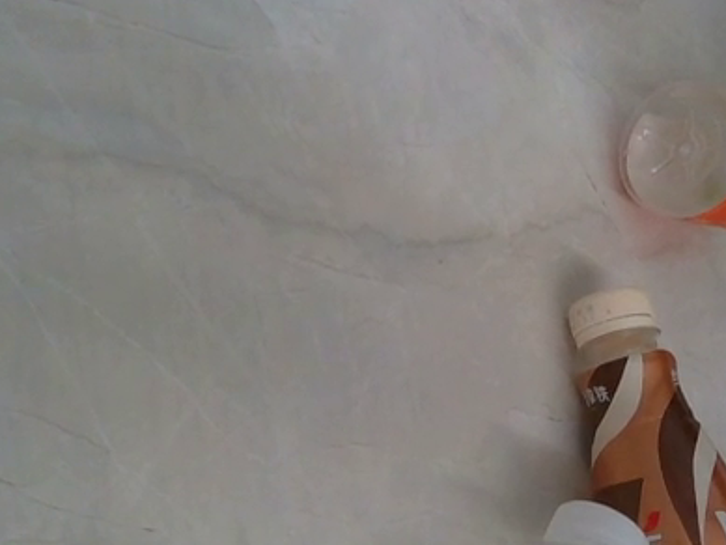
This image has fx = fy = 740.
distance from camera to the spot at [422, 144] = 27.9 centimetres
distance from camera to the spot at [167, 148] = 22.0 centimetres
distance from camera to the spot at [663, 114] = 32.7 centimetres
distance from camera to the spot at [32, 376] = 18.3 centimetres
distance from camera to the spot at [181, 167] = 22.1 centimetres
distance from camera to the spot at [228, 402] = 20.9 centimetres
